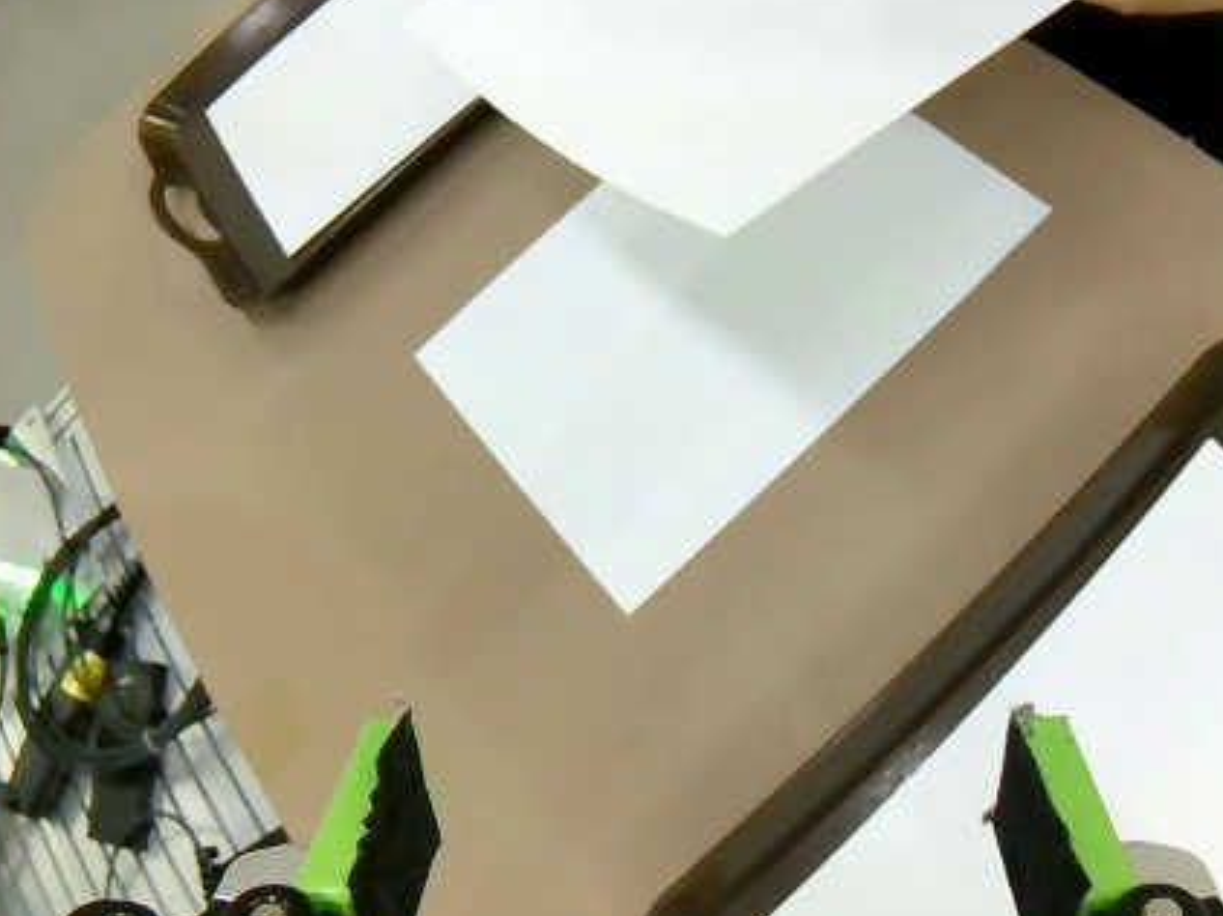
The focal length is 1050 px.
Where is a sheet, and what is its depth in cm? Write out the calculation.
Pixel: (650, 363)
Endpoints: (520, 486), (912, 120)
Size in the image = sqrt((912 - 520)^2 + (486 - 120)^2) = 536 px
True size ≈ 29.1 cm
Depth = focal length * true size / size in the image = 1050 * 29.1 / 536 = 57.0 cm
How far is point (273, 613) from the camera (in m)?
0.55
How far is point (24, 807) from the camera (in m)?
0.69
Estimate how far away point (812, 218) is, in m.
0.55
